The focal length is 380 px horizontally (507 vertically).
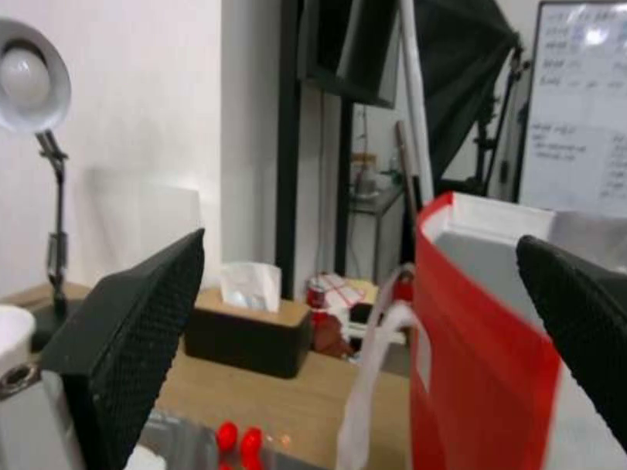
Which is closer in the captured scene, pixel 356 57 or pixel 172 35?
pixel 172 35

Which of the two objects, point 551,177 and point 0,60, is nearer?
point 0,60

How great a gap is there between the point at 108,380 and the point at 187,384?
0.613m

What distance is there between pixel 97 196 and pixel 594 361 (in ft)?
3.278

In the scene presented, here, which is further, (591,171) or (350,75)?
(591,171)

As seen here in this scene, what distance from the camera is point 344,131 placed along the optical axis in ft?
4.384

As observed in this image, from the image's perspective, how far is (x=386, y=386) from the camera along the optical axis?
66.0 centimetres

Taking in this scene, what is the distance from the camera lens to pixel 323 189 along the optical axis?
125.4 centimetres

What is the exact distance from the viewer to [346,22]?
2.599 feet

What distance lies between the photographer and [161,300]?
3.62 inches

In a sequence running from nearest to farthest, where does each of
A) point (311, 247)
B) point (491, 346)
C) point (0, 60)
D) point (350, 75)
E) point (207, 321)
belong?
1. point (491, 346)
2. point (0, 60)
3. point (207, 321)
4. point (350, 75)
5. point (311, 247)

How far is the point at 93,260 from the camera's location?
93.3cm

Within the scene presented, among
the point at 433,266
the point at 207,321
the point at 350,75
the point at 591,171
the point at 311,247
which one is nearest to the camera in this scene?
the point at 433,266

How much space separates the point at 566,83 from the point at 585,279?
2339 mm

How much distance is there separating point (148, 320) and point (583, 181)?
95.72 inches

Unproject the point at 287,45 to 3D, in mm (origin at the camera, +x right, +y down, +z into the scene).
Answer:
(-52, -291, 769)

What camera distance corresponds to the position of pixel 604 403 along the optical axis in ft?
0.275

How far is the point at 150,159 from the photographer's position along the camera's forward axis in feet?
2.712

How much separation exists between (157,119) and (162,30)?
135 mm

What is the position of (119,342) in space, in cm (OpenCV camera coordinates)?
(-3.8, 1.6, 7.5)

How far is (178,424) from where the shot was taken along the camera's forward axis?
0.508 meters

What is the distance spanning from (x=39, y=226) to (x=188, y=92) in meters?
0.531

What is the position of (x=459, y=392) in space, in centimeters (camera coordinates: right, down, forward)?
(7.1, 5.7, 17.9)
